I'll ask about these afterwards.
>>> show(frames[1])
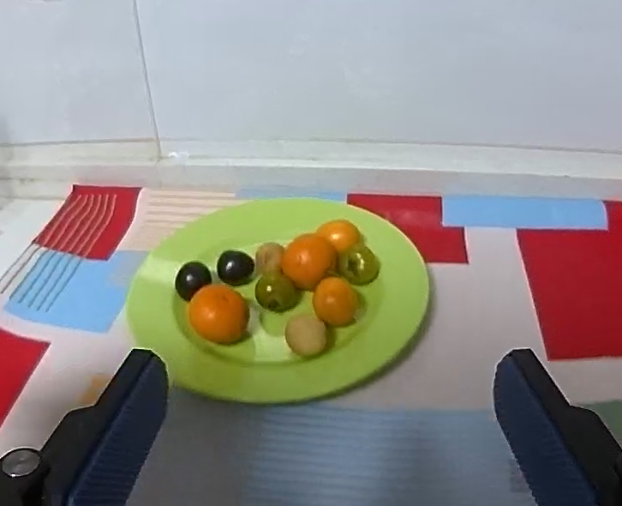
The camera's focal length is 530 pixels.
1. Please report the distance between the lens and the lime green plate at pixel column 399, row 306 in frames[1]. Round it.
0.36 metres from the camera.
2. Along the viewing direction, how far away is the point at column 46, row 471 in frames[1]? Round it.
0.07 metres or so.
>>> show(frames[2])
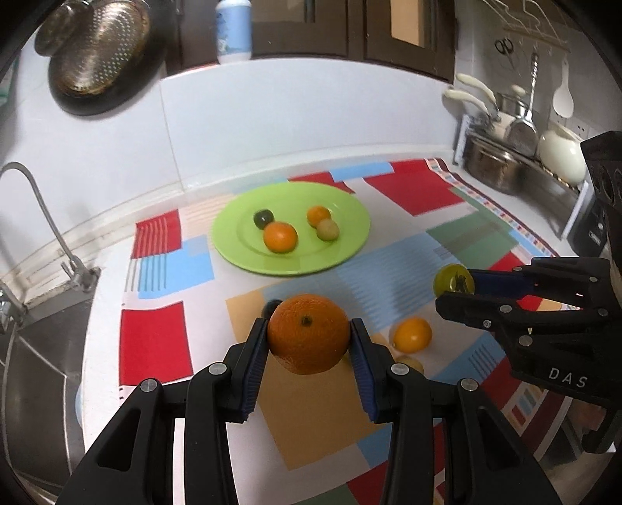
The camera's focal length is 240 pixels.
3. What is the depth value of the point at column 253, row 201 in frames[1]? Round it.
Roughly 0.46 metres from the viewpoint.
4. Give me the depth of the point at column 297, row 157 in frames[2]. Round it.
0.42 metres, roughly.
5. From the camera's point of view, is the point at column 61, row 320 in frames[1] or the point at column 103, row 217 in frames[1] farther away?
I think the point at column 103, row 217 in frames[1].
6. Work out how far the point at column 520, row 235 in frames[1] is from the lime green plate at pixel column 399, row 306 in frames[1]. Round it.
Best guess: 0.15 metres.
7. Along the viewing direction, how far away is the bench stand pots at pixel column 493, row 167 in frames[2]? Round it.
Its depth is about 0.44 metres.
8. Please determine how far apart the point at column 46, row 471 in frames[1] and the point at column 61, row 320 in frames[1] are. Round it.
That's roughly 0.35 metres.
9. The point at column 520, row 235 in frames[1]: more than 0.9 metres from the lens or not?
no
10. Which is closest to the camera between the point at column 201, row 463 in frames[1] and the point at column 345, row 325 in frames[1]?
The point at column 201, row 463 in frames[1] is in front.
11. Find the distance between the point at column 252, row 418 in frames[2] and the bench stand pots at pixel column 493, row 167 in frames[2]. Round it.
The distance is about 0.71 metres.
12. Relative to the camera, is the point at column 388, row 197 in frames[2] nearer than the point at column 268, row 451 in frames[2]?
no
